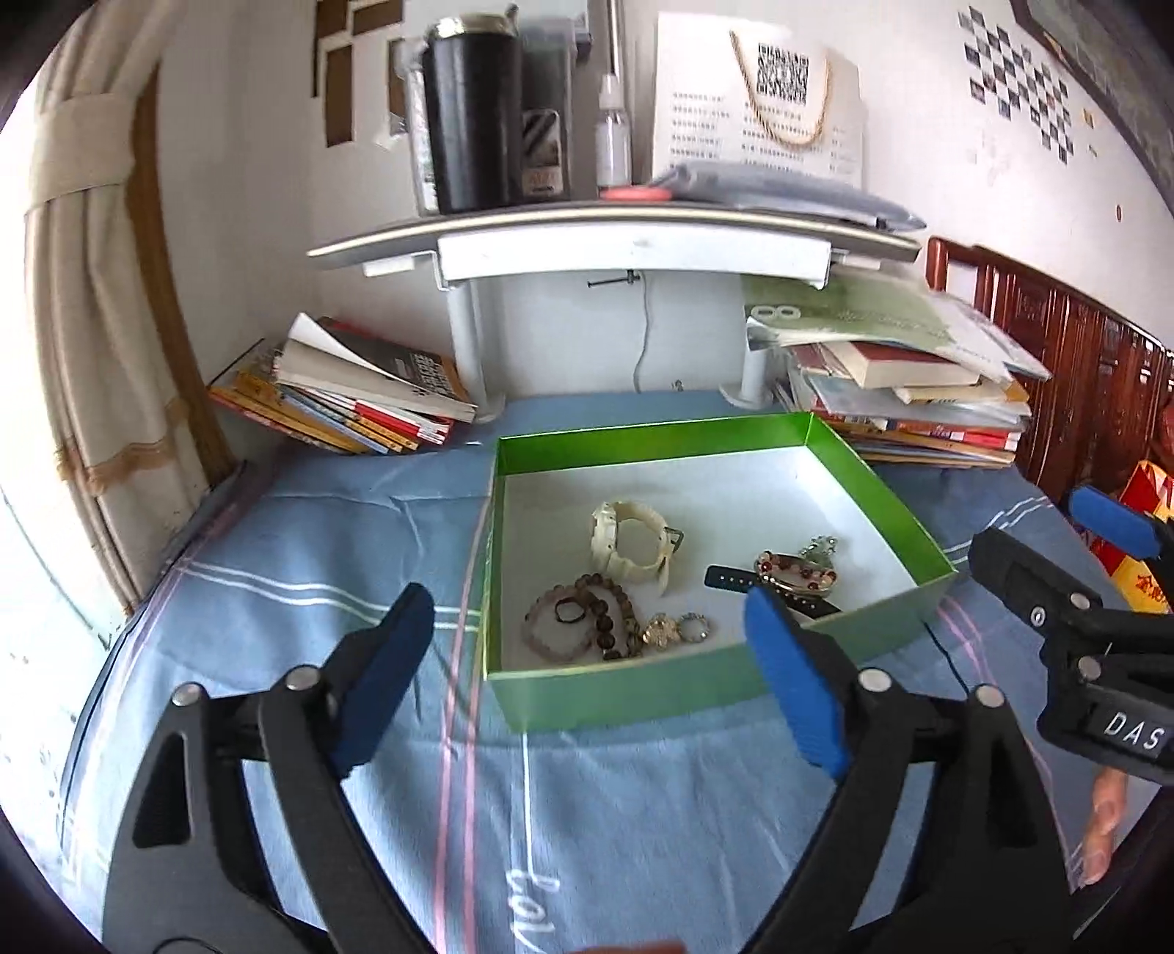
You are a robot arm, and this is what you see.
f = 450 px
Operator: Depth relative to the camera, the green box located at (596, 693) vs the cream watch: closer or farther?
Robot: closer
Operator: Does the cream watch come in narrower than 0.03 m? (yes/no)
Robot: No.
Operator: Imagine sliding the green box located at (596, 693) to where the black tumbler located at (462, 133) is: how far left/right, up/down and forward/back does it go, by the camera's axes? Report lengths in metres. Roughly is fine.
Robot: 0.09 left, 0.34 up, 0.04 forward
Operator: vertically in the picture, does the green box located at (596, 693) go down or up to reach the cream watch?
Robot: up
